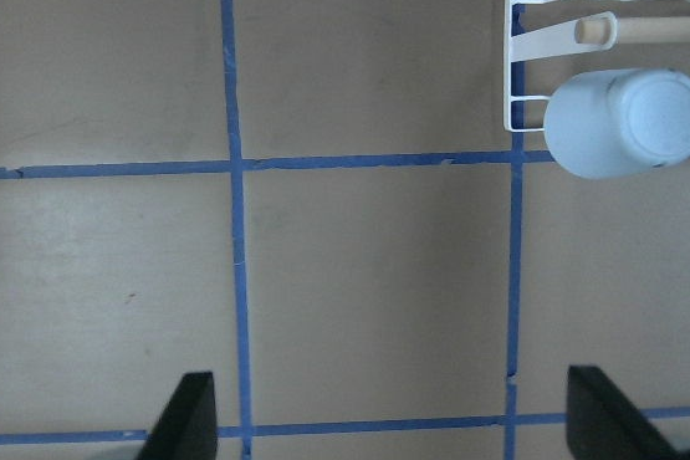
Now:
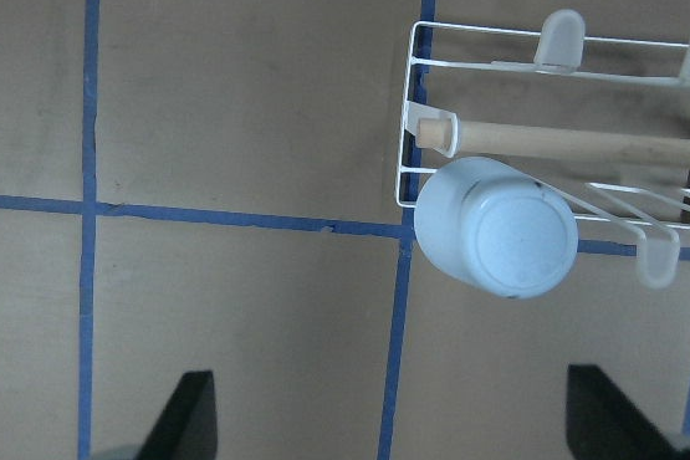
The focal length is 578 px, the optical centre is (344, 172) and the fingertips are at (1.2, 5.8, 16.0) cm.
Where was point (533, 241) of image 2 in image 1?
[673, 116]
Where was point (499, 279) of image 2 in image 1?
[650, 150]
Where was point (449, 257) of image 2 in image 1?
[593, 147]
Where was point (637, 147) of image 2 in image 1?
out of view
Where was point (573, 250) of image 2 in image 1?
out of view
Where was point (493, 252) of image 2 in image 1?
[642, 129]
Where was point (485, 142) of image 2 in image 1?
[637, 32]
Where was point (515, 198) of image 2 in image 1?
[654, 82]
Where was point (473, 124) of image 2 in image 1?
[623, 20]
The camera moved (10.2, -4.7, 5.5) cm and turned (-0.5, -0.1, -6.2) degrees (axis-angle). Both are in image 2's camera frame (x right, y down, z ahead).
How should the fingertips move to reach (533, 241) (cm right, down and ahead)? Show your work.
Same point in image 1: (673, 116)
Lens distortion: small
Corrected for the turn = (673, 116) rotated by (0.5, 0.1, 6.2) degrees = (679, 147)
Disparity in x = 679 - 533 = 146 px
Pixels from centre = 679 - 344 = 335 px
Depth = (focal length * move right - pixels from centre * move ahead) / disparity = (578 * 10.2 - 335 * 5.5) / 146 = (5895.6 - 1842.5) / 146 = 4053.1 / 146 = 27.8 cm
Right of the camera = (x - centre x) * depth / focal length = (533 - 344) * 27.8 / 578 = 9.1 cm
Down from the camera = (y - centre y) * depth / focal length = (241 - 172) * 27.8 / 578 = 3.3 cm
Offset = (right, down, depth) - fingertips = (9.1, 3.3, 27.8) - (1.2, 5.8, 16.0) = (7.9, -2.5, 11.8) cm
Is that point where the fingertips would close? no
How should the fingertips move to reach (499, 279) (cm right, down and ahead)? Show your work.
Same point in image 1: (650, 150)
Lens distortion: small
Corrected for the turn = (650, 150) rotated by (0.5, 0.1, 6.2) degrees = (652, 178)
Disparity in x = 652 - 499 = 153 px
Pixels from centre = 652 - 344 = 308 px
Depth = (focal length * move right - pixels from centre * move ahead) / disparity = (578 * 10.2 - 308 * 5.5) / 153 = (5895.6 - 1694) / 153 = 4201.6 / 153 = 27.5 cm
Right of the camera = (x - centre x) * depth / focal length = (499 - 344) * 27.5 / 578 = 7.4 cm
Down from the camera = (y - centre y) * depth / focal length = (279 - 172) * 27.5 / 578 = 5.1 cm
Offset = (right, down, depth) - fingertips = (7.4, 5.1, 27.5) - (1.2, 5.8, 16.0) = (6.2, -0.7, 11.5) cm
Is that point where the fingertips would close? no
